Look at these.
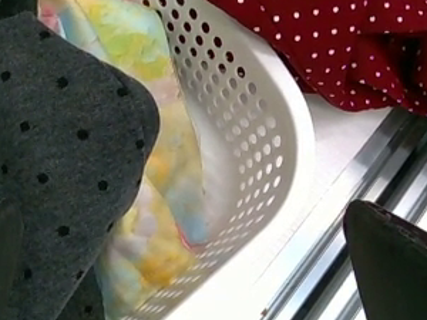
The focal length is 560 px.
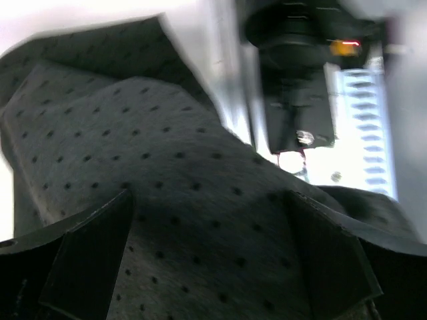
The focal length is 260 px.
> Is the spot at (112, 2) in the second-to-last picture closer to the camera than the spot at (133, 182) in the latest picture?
No
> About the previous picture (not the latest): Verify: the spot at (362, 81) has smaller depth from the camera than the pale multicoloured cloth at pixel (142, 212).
No
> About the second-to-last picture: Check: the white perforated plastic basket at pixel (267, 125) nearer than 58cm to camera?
Yes
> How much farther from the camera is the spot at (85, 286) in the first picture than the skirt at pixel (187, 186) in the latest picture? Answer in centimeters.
16
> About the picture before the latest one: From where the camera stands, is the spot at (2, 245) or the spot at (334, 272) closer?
spot at (2, 245)
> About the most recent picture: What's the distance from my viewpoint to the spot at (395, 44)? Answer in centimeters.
25
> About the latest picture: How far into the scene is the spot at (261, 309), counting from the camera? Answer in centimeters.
12
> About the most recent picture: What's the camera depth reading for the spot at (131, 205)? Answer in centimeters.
14
